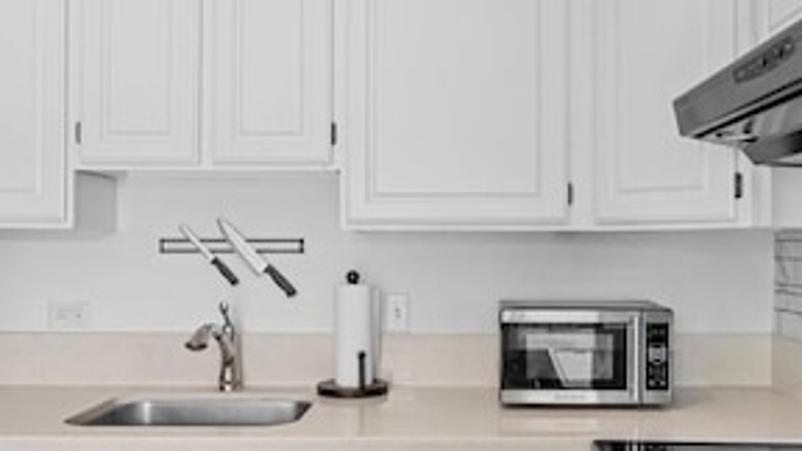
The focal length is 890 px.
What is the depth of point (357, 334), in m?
2.46
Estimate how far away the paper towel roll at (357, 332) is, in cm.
245.7
